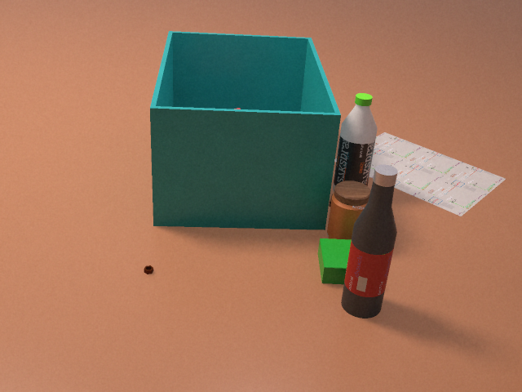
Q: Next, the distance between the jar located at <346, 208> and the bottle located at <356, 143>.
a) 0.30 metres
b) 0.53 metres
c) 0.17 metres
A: c
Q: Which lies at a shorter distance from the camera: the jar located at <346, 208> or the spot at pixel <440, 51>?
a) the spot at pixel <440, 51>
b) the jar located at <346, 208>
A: b
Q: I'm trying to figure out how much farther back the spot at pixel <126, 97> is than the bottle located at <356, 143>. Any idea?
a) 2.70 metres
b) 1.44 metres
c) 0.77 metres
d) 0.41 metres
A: d
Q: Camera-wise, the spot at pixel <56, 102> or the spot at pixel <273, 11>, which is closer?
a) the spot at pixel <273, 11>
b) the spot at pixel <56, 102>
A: b
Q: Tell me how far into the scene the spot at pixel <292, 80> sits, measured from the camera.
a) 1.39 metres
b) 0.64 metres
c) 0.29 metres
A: a
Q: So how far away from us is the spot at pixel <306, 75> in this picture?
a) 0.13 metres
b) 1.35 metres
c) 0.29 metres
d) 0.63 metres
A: b
